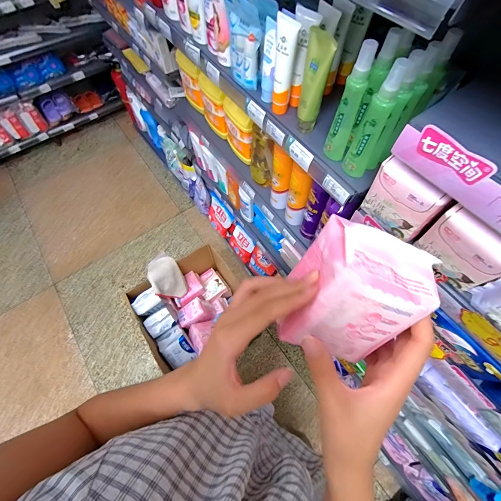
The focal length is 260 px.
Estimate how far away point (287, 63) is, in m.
0.475
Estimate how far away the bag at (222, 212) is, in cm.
148.8
